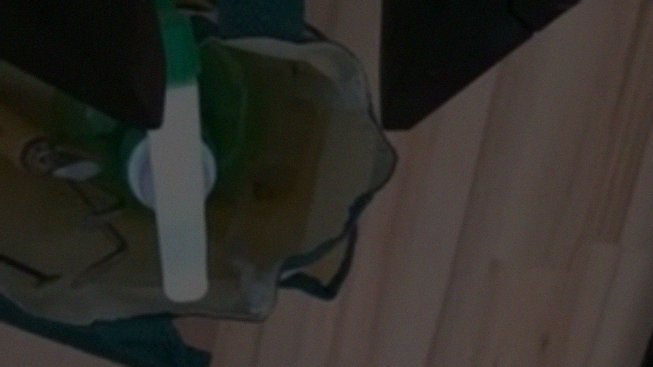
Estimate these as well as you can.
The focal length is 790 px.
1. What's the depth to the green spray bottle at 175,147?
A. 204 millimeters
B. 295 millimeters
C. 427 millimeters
A
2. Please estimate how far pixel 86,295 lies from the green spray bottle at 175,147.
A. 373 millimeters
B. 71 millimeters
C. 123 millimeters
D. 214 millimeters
B
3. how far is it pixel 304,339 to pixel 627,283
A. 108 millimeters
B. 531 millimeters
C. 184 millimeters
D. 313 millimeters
C
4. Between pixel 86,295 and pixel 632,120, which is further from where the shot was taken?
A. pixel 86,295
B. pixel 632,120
B
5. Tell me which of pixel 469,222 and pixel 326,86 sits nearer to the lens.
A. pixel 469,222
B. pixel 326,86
B
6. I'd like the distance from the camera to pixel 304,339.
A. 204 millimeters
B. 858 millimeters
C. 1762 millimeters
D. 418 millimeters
D
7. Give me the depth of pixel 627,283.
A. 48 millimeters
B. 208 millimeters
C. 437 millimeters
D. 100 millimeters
C
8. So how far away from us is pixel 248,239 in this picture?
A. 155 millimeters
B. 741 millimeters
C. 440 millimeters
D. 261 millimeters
D
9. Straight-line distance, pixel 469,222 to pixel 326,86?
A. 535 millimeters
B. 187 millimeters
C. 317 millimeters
B
